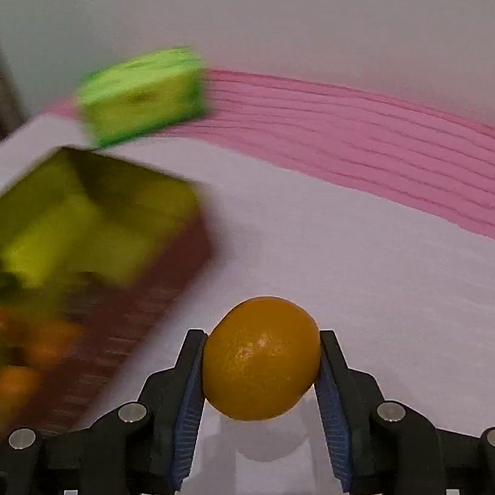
Jaw opening for the orange fruit seen at (260, 362)?
3.3 centimeters
